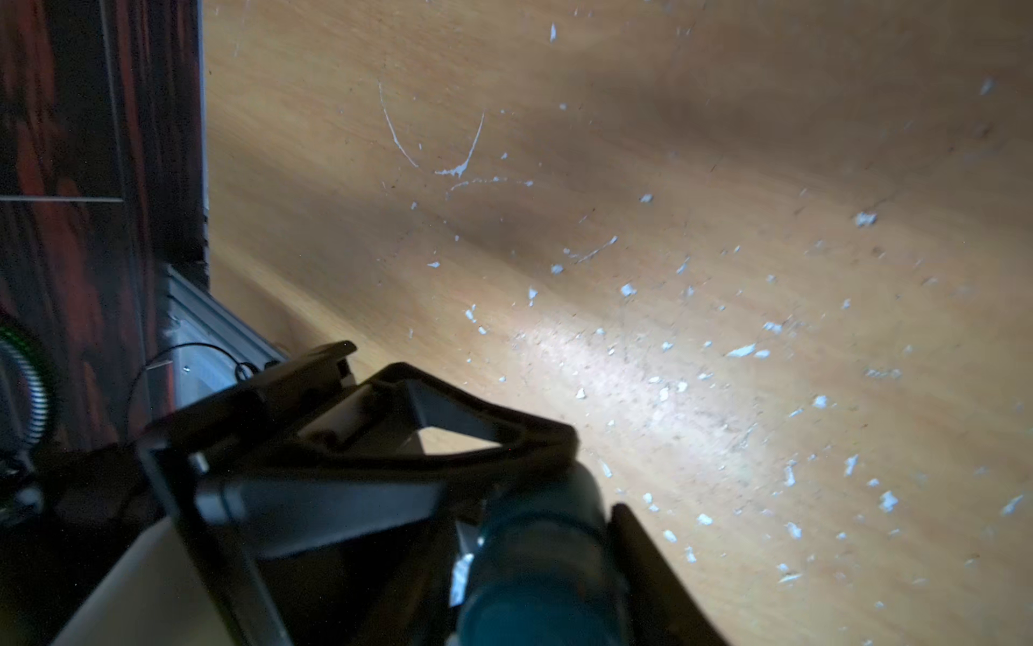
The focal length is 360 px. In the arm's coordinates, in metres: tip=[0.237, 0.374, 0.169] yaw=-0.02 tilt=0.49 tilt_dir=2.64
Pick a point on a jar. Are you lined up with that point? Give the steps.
Jar: pixel (537, 564)
Spot straight below the gripper: (631, 346)
Offset right in the picture ≈ 0.013 m, ignoring height (the point only appears left of the landing spot because of the viewpoint)
Offset up in the picture ≈ 0.014 m, ignoring height (the point only appears below the landing spot because of the viewpoint)
Picture right, in the arm's axes = (cos(yaw), sin(yaw)) = (cos(-0.02), sin(-0.02)) = (1.000, -0.020)
Picture up, in the arm's axes = (-sin(yaw), cos(yaw)) = (0.020, 1.000)
Move = offset right × picture right + offset up × picture up = 0.013 × (1.000, -0.020) + 0.014 × (0.020, 1.000) = (0.013, 0.014) m
Goal = tip + move = (0.237, 0.374) + (0.013, 0.014) = (0.250, 0.388) m
Length of the move = √(0.013² + 0.014²) = 0.019 m
Lined up (within 0.02 m)? 0.019 < 0.02, so yes
